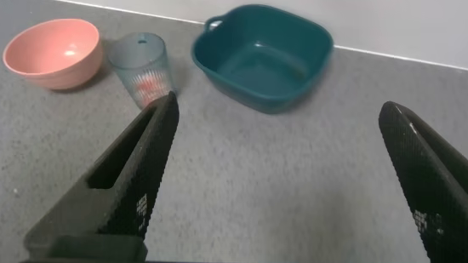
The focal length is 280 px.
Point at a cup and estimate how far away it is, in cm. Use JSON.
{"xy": [140, 68], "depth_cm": 39.1}
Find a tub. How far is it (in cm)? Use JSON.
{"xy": [262, 56], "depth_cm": 55.8}
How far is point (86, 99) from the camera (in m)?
0.489
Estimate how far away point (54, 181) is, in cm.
39.6
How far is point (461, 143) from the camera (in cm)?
45.2
